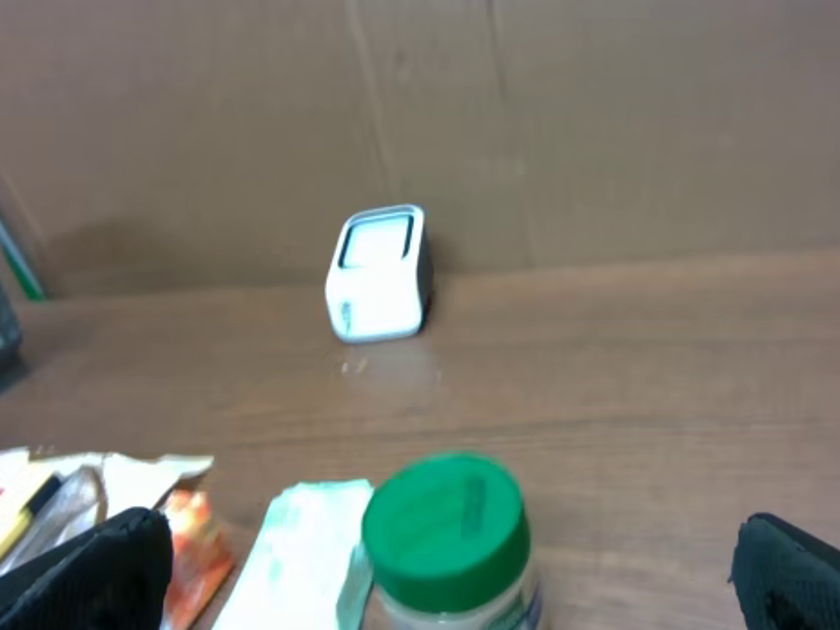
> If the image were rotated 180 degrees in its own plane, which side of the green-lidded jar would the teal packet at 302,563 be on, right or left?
right
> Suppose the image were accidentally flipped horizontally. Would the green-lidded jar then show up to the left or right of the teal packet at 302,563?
left
